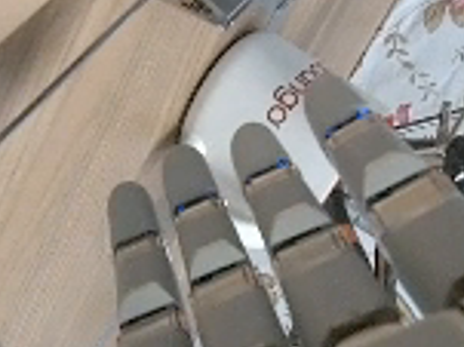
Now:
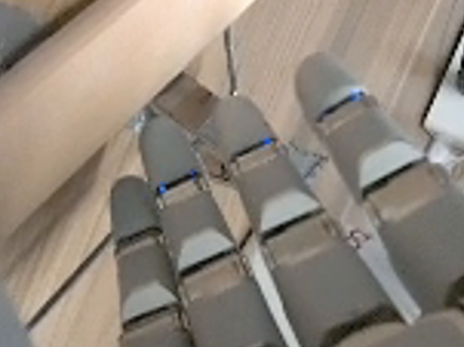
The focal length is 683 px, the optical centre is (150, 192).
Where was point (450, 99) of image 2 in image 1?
out of view
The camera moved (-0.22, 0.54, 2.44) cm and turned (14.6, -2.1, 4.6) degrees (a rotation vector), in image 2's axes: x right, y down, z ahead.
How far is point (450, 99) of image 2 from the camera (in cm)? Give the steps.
Same point in image 1: out of view, so can't triangulate
Estimated depth ≈ 55.2 cm
